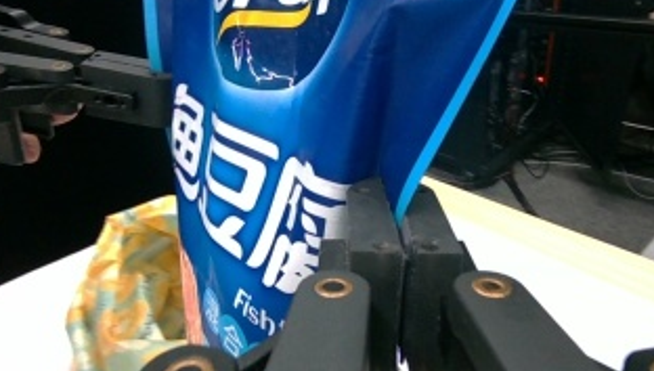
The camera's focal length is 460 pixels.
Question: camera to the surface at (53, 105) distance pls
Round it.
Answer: 18 cm

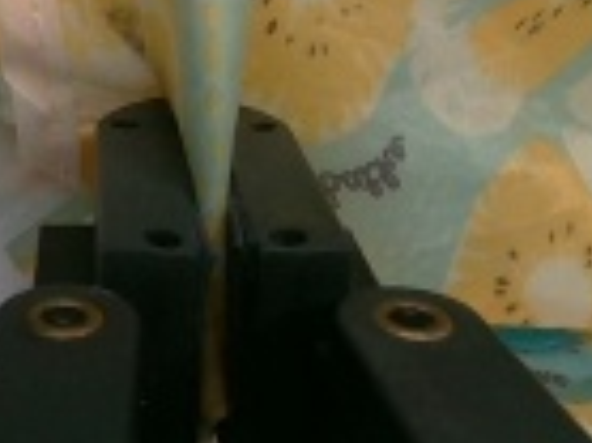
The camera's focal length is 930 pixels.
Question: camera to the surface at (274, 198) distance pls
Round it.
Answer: 9 cm

